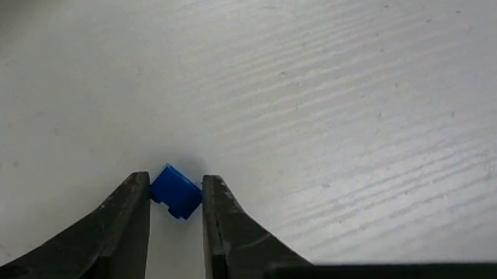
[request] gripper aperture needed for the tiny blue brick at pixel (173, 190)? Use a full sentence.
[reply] Edge to edge, the tiny blue brick at pixel (173, 190) spans 1 cm.
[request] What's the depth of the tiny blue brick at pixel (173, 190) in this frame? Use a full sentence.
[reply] From the viewpoint of this photo, the tiny blue brick at pixel (173, 190) is 15 cm away.
